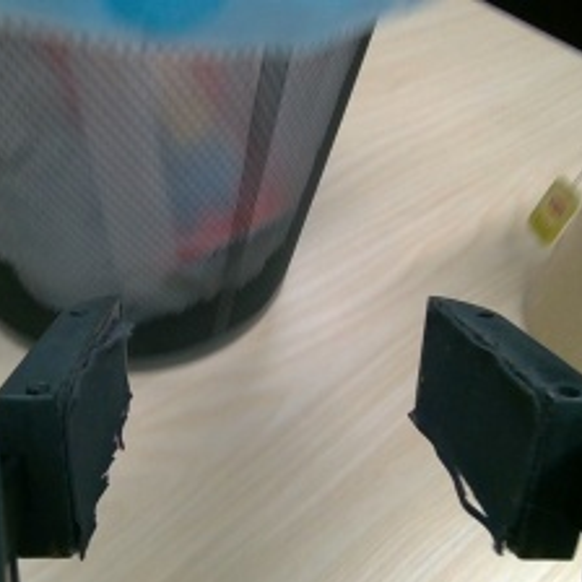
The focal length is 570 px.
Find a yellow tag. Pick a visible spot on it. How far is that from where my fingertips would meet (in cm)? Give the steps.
Where the fingertips would meet: at (276, 349), depth ~ 11.4 cm
Yellow tag: at (554, 209), depth ~ 35.7 cm
Ahead = object depth - fingertip depth = 35.7 - 11.4 = 24.3 cm
Right of the fingertips ~ 19.8 cm
Down from the fingertips ~ -7.3 cm
Straight-line distance = sqrt(ahead**2 + right**2 + down**2) = sqrt(24.3**2 + 19.8**2 + (-7.3)**2) = 32.2 cm
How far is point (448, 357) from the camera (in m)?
0.096
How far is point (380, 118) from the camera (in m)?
0.455
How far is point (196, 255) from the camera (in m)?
0.233
